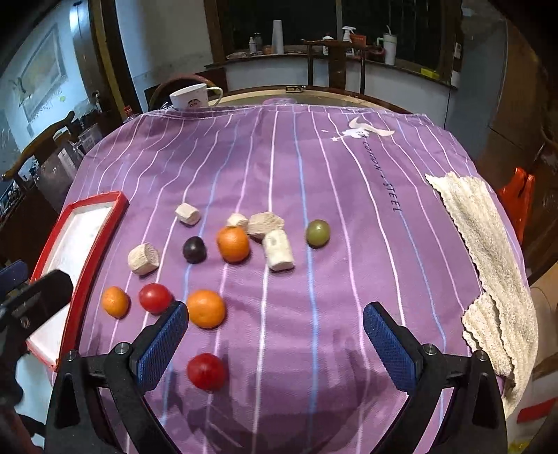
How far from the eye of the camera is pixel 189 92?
0.399 m

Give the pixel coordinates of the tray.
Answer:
(90, 237)

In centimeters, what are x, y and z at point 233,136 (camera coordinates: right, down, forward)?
(-8.6, -21.2, 39.1)

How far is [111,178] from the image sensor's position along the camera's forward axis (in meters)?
0.344

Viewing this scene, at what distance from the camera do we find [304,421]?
12.4cm

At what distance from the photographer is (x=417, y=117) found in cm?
43.4

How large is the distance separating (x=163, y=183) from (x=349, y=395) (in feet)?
1.229

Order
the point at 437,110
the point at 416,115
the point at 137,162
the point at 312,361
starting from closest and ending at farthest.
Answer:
1. the point at 312,361
2. the point at 137,162
3. the point at 416,115
4. the point at 437,110

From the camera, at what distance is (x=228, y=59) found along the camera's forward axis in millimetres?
1131

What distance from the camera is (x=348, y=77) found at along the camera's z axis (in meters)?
1.092

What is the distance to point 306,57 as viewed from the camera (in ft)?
3.546

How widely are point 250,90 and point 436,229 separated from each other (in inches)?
36.54

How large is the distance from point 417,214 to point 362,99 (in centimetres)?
68.9

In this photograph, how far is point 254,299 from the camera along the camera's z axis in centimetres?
19.0

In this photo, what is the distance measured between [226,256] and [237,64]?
1654 millimetres

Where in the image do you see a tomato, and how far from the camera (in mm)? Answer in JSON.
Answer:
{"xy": [205, 371], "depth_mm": 135}

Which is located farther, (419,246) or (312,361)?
(419,246)

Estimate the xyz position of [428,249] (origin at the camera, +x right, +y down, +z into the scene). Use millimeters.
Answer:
(183, 11, 210)

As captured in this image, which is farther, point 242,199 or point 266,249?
point 242,199

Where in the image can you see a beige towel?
(488, 251)
